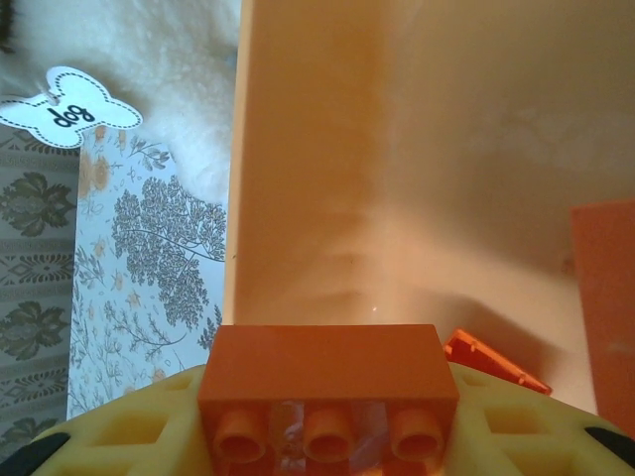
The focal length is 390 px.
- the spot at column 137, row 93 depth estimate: 15 centimetres
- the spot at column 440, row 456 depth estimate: 7 centimetres
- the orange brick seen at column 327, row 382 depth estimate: 7 centimetres
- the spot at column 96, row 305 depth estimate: 35 centimetres
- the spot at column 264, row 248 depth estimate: 12 centimetres
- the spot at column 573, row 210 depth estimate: 11 centimetres
